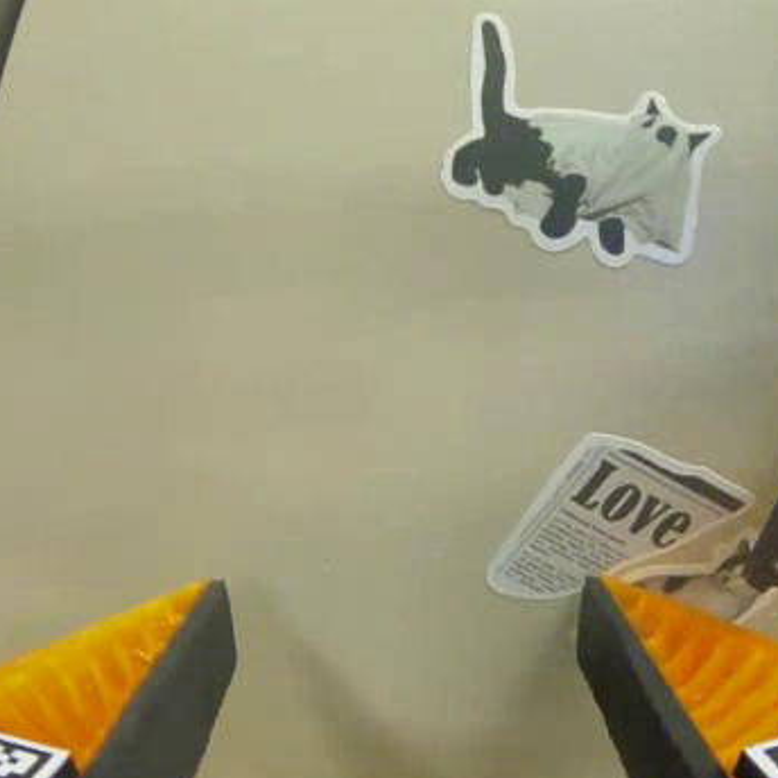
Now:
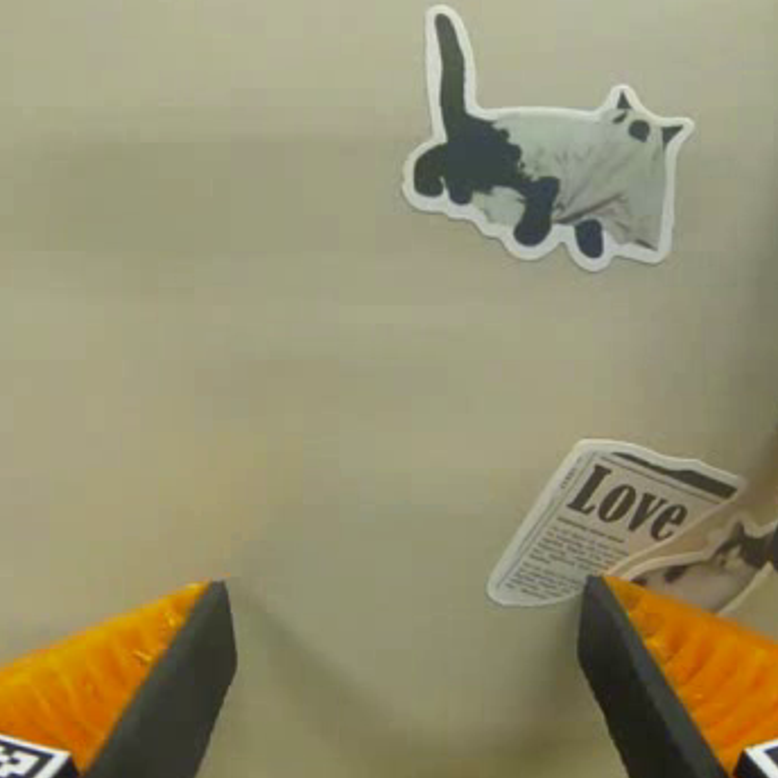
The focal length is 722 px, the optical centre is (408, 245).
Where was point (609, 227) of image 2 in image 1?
[631, 226]
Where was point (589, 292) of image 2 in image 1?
[607, 289]
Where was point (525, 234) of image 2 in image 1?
[551, 226]
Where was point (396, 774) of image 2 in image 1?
[376, 764]
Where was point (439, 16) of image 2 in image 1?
[486, 22]
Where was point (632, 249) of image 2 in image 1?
[652, 249]
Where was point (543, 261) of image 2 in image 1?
[566, 254]
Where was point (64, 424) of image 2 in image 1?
[74, 396]
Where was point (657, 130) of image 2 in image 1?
[683, 136]
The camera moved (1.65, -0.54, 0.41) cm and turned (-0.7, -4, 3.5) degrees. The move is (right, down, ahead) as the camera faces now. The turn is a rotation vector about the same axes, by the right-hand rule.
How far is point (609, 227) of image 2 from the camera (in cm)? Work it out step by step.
Same point in image 1: (631, 226)
Lens distortion: small
Without the rotation = (631, 226) rotated by (0.7, 4, -3.5) degrees = (686, 201)
Disparity in x = 686 − 609 = 77 px
Pixels from centre = 686 − 408 = 278 px
Depth = (focal length × move right − pixels from centre × move ahead) ÷ disparity = (722 × 1.65 − 278 × 0.41) ÷ 77 = (1191.3 − 113.98) ÷ 77 = 1077.32 ÷ 77 = 14.0 cm
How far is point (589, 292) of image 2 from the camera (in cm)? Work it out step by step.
Same point in image 1: (607, 289)
Lens distortion: too large to triangulate
Estimated depth ≈ 14.1 cm
